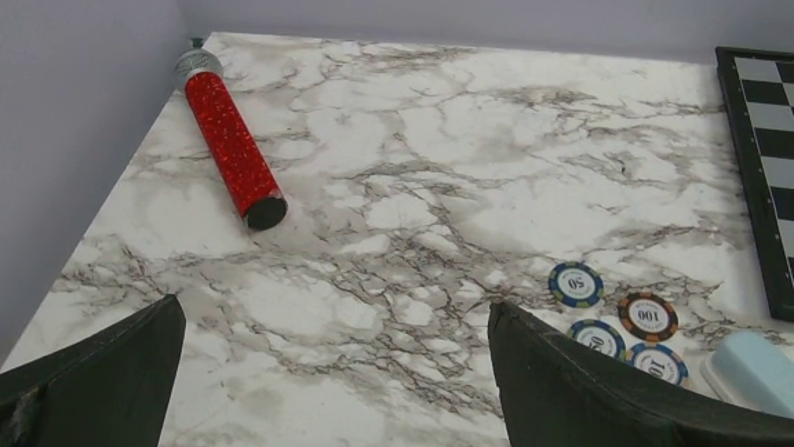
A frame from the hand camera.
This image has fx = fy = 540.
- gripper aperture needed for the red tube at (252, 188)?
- Roughly 3.9 centimeters.
